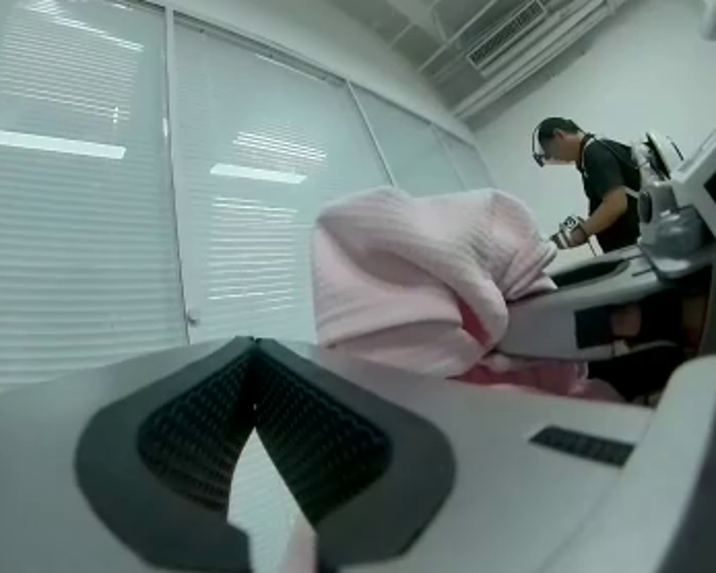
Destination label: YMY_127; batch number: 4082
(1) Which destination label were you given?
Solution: YMY_127
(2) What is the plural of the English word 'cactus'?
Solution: The plural of 'cactus' is 'cacti', though 'cactuses' is also accepted.
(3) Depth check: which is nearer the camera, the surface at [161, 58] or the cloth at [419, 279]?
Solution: cloth at [419, 279]
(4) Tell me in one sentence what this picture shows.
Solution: It shows a wrist-level view of a gripper near a crumpled pink cloth, with a person in black standing behind it in a room with blinds.
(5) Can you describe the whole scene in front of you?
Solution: A bunched-up piece of light pink, textured fabric sits beyond my dark gripper fingers, beside some grey and white equipment. A person in dark clothes and a cap stands in the background on the right, looking down. Large glass panels with white blinds line the left side of the room.
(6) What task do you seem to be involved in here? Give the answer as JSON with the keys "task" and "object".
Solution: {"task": "handling a piece of fabric", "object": "pink cloth"}
